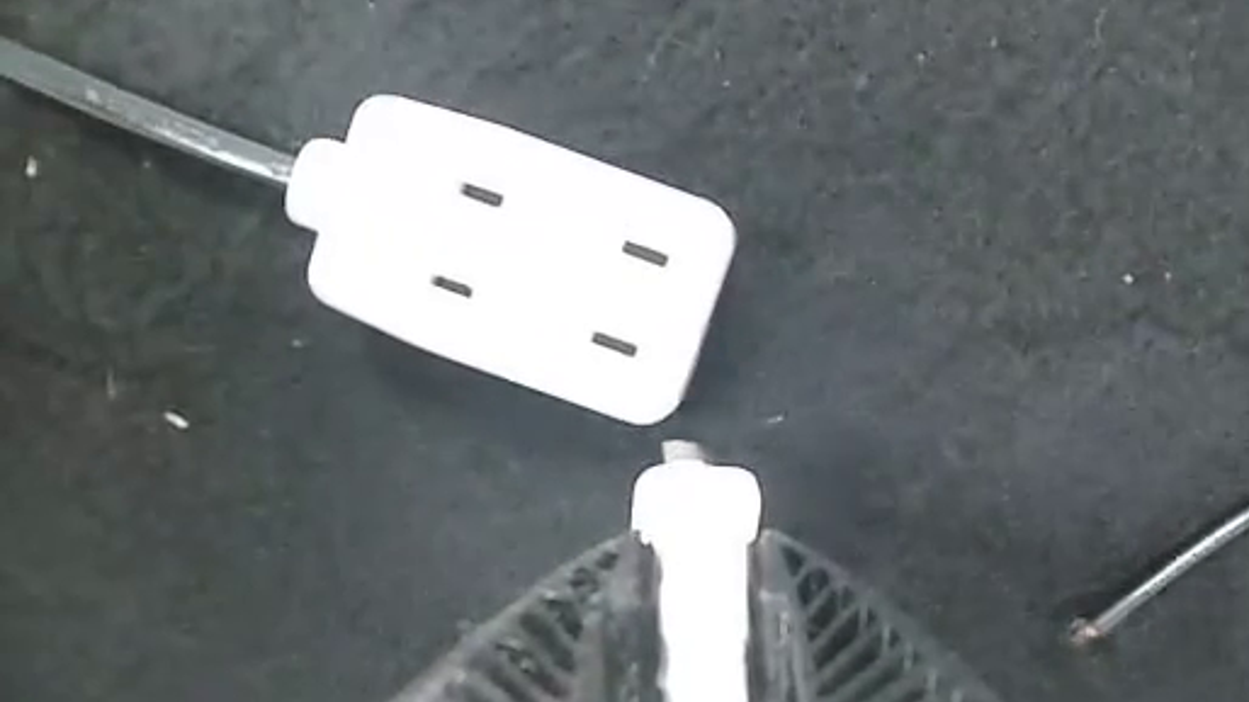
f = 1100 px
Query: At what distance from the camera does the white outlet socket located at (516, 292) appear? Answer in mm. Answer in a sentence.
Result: The depth of the white outlet socket located at (516, 292) is 139 millimeters.
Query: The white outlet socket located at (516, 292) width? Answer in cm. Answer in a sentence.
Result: The real width of the white outlet socket located at (516, 292) is roughly 3.0 centimeters.
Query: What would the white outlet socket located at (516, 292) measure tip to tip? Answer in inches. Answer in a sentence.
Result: From one end to the other, the white outlet socket located at (516, 292) is roughly 2.2 inches.
